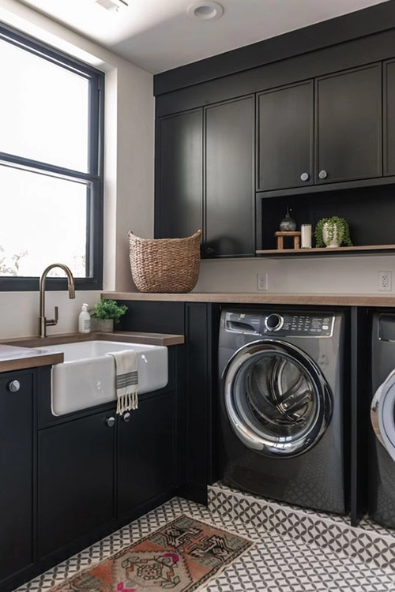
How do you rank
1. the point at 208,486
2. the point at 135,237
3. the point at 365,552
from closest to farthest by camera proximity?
the point at 365,552 < the point at 208,486 < the point at 135,237

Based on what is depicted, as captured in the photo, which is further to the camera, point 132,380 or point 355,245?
point 355,245

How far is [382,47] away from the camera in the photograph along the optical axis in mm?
2521

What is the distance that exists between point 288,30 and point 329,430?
221 centimetres

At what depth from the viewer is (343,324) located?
2131 millimetres

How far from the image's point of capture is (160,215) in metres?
3.36

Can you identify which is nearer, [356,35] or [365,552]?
[365,552]

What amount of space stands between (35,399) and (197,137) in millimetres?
2065

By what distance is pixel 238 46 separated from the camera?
296 cm

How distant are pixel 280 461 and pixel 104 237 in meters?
1.75

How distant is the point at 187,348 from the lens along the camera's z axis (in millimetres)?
2613

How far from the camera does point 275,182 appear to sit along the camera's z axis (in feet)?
9.39

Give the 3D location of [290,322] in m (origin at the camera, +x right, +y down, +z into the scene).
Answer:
(0.43, 0.12, 2.26)

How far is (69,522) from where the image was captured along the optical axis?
197 centimetres

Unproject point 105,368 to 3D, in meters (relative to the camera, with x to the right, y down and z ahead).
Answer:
(-0.40, 0.31, 2.09)

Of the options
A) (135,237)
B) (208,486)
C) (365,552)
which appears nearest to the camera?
(365,552)

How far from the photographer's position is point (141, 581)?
6.17ft

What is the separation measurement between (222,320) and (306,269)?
0.83 metres

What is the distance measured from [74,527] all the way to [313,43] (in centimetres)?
273

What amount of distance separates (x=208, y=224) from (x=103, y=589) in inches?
82.6

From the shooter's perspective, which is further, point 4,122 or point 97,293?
point 97,293

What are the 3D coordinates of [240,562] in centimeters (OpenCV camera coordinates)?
(18, 112, 203)

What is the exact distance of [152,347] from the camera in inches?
95.3
